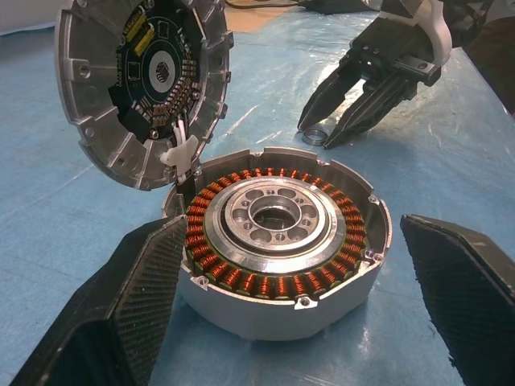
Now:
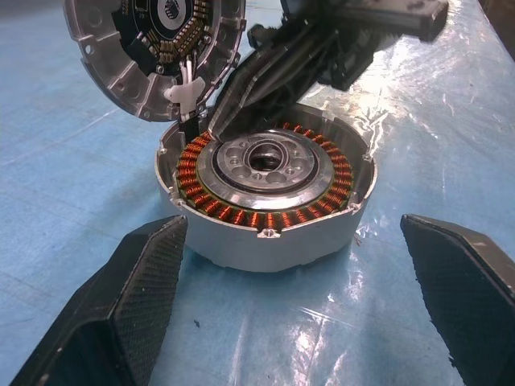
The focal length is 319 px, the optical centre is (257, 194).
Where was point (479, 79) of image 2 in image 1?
[460, 107]
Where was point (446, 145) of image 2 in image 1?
[437, 178]
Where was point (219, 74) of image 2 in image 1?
[208, 128]
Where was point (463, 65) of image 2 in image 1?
[443, 93]
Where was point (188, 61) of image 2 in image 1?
[180, 120]
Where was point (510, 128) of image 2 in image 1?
[497, 157]
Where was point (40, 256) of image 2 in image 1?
[23, 336]
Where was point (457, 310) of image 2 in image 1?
on the gripper
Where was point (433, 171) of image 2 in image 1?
[428, 208]
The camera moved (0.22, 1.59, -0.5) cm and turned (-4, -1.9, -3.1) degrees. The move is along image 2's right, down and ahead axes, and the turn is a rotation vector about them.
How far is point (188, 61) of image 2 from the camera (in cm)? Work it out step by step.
In image 1: (180, 120)
Lens distortion: small
With the camera's turn undone = (180, 120) rotated by (4, 1.9, 3.1) degrees = (194, 93)
Shift in y = 93 - 61 = 32 px
Pixels from centre = 93 - 194 = -101 px
Depth = (focal length * move down - pixels from centre * move ahead) / shift = (319 * 1.59 - (-101) * (-0.5)) / 32 = (507.21 - 50.5) / 32 = 456.71 / 32 = 14.3 cm
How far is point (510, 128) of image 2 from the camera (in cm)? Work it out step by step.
In image 1: (497, 157)
Lens distortion: too large to triangulate
Estimated depth ≈ 24.9 cm
